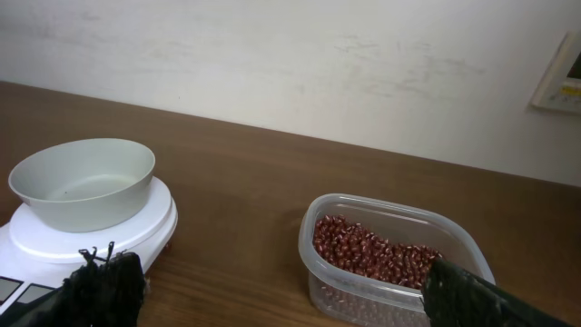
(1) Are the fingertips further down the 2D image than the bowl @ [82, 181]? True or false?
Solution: True
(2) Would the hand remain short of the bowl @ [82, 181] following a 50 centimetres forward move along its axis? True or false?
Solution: False
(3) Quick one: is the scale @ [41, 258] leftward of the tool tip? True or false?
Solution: True
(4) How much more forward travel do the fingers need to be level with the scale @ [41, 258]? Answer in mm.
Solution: 120 millimetres
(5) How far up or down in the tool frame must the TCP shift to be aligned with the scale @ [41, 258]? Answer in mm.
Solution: Down 107 millimetres
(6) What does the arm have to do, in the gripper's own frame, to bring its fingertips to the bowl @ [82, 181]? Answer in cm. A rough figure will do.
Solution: Left 23 centimetres, then down 9 centimetres, then forward 22 centimetres
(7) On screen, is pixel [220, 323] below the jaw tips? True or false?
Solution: True
